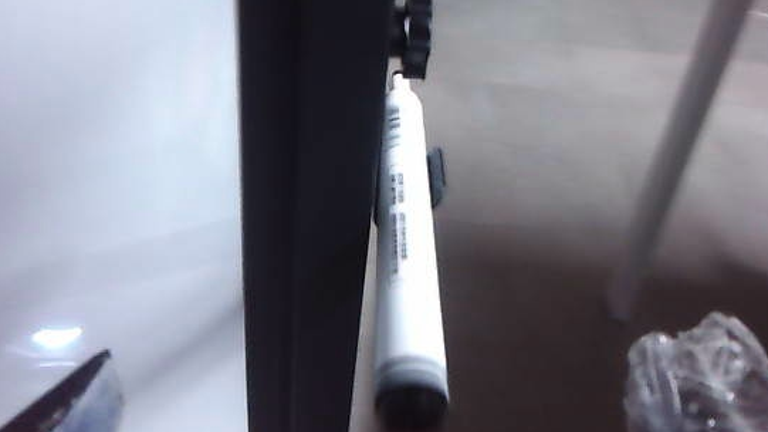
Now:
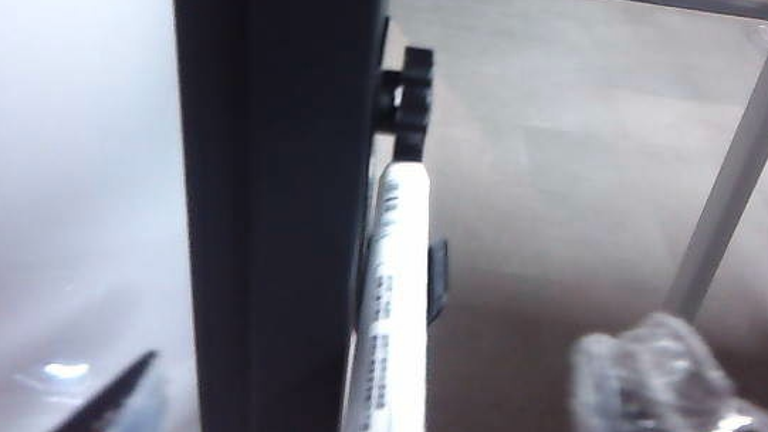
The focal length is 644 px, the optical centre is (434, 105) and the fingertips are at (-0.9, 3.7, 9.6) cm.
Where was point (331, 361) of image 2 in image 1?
[355, 247]
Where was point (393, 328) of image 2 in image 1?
[407, 210]
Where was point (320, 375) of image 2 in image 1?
[345, 259]
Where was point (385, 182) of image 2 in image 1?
[388, 106]
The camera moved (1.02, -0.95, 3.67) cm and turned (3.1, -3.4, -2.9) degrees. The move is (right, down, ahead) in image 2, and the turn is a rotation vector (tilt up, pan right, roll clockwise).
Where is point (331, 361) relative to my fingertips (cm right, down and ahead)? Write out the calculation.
Match in image 1: (355, 247)
Lens distortion: small
With the camera's turn undone = (355, 247) rotated by (-3.1, 3.4, 2.9) degrees = (385, 280)
Shift in y = 280 − 361 = -81 px
Pixels from centre = 280 − 105 = 175 px
Depth = (focal length × move down − pixels from centre × move ahead) ÷ shift = (644 × (-0.95) − 175 × 3.67) ÷ (-81) = (-611.8 − 642.25) ÷ (-81) = -1254.05 ÷ (-81) = 15.5 cm
Right of the camera = (x − centre x) × depth ÷ focal length = (331 − 434) × 15.5 ÷ 644 = -2.5 cm
Down from the camera = (y − centre y) × depth ÷ focal length = (361 − 105) × 15.5 ÷ 644 = 6.2 cm
Offset = (right, down, depth) − fingertips = (-2.5, 6.2, 15.5) − (-0.9, 3.7, 9.6) = (-1.6, 2.5, 5.9) cm
Between the fingers? no
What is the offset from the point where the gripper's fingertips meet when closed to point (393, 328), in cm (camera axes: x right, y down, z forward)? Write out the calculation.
Match in image 1: (407, 210)
Lens distortion: small
With the camera's turn undone = (407, 210) rotated by (-3.1, 3.4, 2.9) degrees = (439, 245)
Shift in y = 245 − 328 = -83 px
Pixels from centre = 245 − 105 = 140 px
Depth = (focal length × move down − pixels from centre × move ahead) ÷ shift = (644 × (-0.95) − 140 × 3.67) ÷ (-83) = (-611.8 − 513.8) ÷ (-83) = -1125.6 ÷ (-83) = 13.6 cm
Right of the camera = (x − centre x) × depth ÷ focal length = (393 − 434) × 13.6 ÷ 644 = -0.9 cm
Down from the camera = (y − centre y) × depth ÷ focal length = (328 − 105) × 13.6 ÷ 644 = 4.7 cm
Offset = (right, down, depth) − fingertips = (-0.9, 4.7, 13.6) − (-0.9, 3.7, 9.6) = (0.0, 1.0, 4.0) cm
Between the fingers? no
